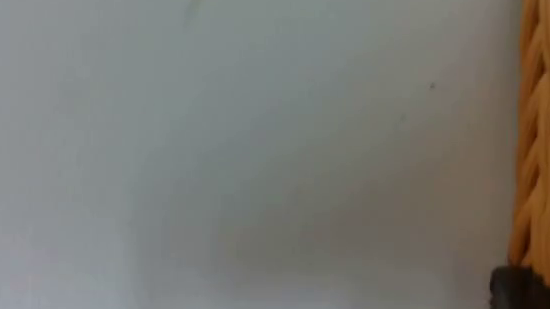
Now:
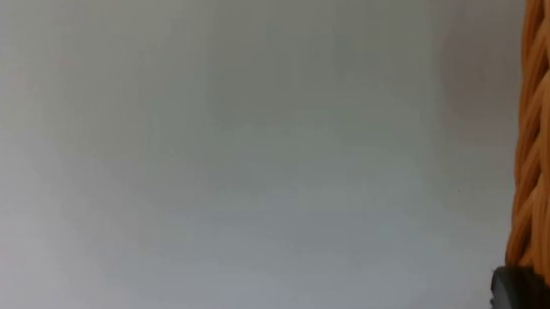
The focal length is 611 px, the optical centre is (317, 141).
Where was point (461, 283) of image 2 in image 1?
out of view
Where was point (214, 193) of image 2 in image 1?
out of view
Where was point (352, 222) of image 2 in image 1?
out of view
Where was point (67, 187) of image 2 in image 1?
out of view
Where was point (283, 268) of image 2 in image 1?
out of view
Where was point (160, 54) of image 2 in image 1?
out of view
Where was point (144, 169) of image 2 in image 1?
out of view
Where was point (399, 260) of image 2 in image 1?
out of view
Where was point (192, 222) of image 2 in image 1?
out of view
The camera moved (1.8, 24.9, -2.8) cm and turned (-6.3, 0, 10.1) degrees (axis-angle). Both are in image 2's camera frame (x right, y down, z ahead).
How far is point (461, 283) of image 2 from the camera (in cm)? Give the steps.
In image 1: out of view, so can't triangulate
Estimated depth ≈ 28.0 cm
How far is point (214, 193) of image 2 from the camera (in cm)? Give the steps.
In image 1: out of view, so can't triangulate
Estimated depth ≈ 22.1 cm
